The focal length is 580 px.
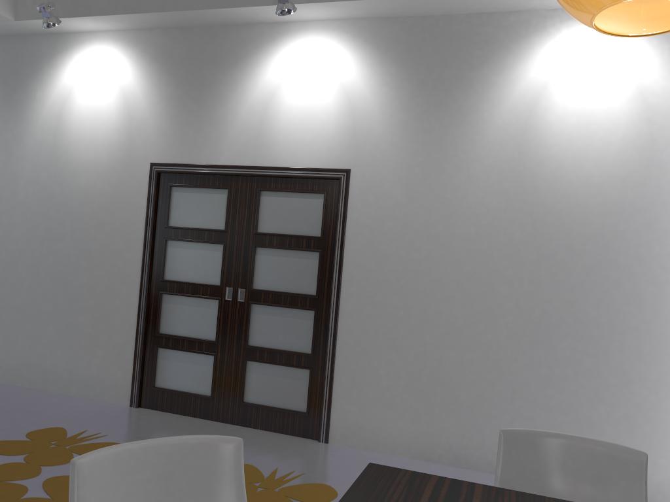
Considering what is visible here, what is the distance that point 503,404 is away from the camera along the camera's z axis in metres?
3.96

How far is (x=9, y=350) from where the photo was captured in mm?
5286

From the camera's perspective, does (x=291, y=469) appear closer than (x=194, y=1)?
Yes

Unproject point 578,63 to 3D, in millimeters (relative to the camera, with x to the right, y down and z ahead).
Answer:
(1634, -1257, 3890)

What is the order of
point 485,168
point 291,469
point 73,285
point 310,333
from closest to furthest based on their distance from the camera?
1. point 291,469
2. point 485,168
3. point 310,333
4. point 73,285

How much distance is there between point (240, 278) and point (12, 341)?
236 cm

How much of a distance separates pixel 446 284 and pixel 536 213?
778mm

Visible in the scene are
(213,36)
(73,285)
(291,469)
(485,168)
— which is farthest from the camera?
(73,285)

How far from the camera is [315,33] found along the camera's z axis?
14.7ft

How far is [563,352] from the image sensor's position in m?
3.86

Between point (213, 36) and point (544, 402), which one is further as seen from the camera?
point (213, 36)

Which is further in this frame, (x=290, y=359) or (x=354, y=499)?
(x=290, y=359)

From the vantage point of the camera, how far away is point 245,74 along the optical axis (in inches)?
183

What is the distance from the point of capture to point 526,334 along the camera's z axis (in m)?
3.93

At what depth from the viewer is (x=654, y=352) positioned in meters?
3.70

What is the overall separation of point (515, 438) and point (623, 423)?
2.00 metres

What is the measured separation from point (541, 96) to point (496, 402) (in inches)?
83.2

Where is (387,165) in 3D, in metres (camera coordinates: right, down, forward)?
(0.38, -0.63, 4.27)

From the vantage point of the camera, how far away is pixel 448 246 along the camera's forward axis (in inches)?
162

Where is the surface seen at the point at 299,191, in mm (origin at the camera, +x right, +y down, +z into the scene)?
(-276, -463, 4491)

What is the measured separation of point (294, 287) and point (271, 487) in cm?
154

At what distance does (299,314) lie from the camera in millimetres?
4477

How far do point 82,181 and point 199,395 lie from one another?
2.14 m
